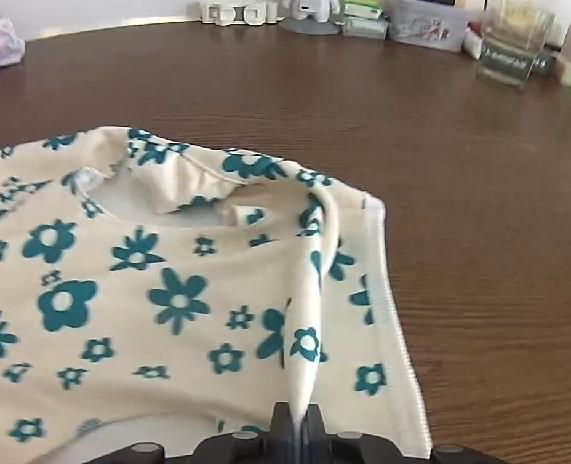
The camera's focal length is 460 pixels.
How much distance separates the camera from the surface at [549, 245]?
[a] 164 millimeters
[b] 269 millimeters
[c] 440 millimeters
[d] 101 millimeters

[b] 269 millimeters

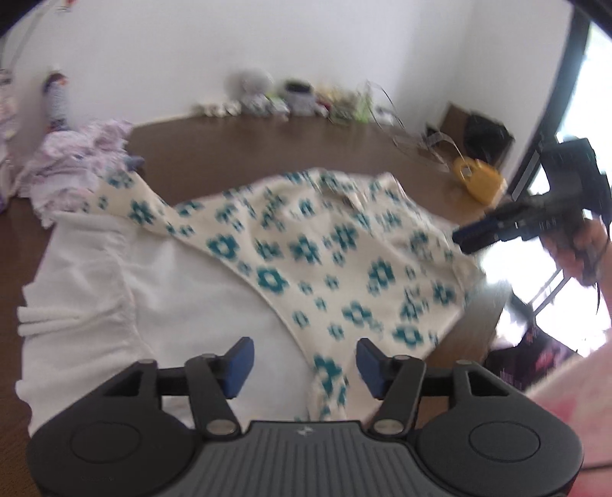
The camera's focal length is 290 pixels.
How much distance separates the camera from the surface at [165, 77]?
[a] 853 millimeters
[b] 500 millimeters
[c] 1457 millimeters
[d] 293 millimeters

[b] 500 millimeters

